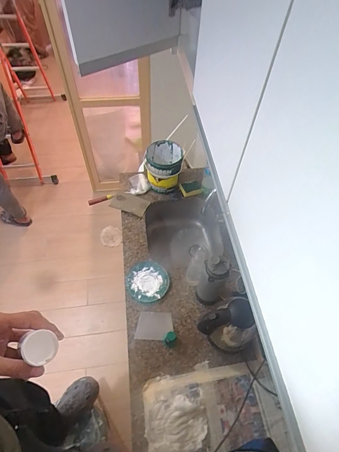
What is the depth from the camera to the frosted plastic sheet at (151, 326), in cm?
104.4
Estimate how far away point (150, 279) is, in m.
1.116
